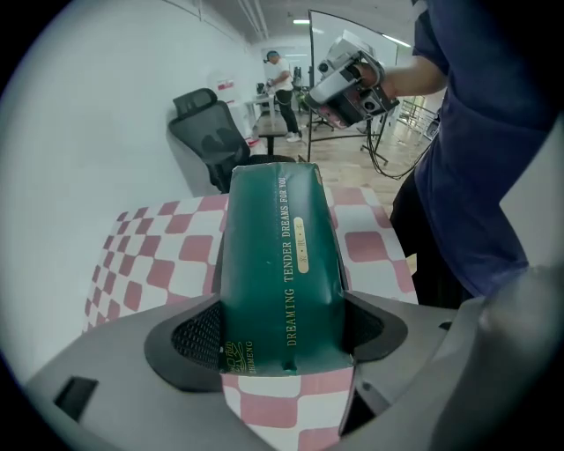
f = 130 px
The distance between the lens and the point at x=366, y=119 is 18.1 cm.
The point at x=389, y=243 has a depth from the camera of 22.6 cm.
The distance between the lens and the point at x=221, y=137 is 88.1 cm.
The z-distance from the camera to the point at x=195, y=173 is 95.6 cm.
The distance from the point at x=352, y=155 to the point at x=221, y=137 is 179.3 cm.
